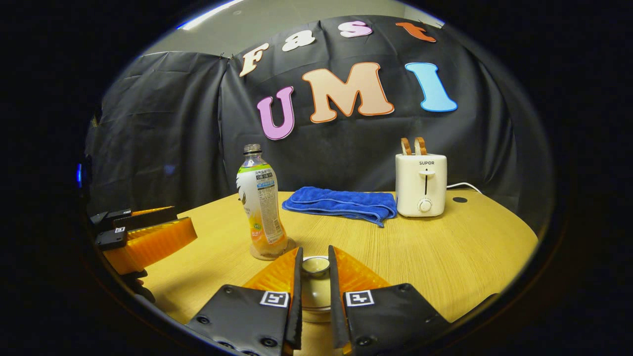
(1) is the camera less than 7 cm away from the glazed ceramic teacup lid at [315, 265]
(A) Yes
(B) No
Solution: B
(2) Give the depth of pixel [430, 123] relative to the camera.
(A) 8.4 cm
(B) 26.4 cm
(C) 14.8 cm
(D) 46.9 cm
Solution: D
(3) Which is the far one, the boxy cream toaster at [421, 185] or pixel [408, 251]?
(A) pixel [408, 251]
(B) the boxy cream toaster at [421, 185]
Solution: B
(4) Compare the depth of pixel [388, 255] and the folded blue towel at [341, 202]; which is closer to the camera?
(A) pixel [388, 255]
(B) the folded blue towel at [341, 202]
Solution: A
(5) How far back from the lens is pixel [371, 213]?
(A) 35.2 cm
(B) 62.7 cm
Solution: A
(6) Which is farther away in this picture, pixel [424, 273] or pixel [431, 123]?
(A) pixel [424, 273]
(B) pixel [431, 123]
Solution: B
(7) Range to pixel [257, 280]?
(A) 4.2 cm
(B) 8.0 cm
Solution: B
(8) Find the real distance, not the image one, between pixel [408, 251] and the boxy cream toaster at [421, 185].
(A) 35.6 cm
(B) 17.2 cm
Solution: B
